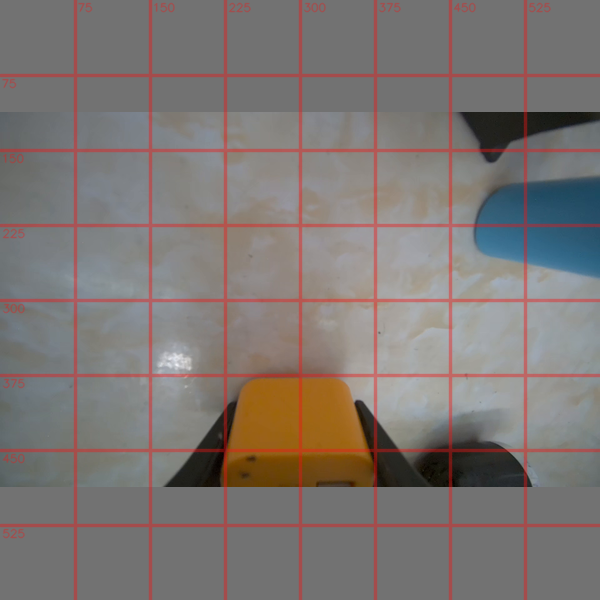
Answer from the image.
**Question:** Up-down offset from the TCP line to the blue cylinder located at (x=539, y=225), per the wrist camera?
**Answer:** Up: 7.5 cm

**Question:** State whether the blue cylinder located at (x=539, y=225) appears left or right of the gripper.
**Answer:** Right

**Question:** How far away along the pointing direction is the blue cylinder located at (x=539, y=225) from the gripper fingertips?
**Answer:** 1.3 cm

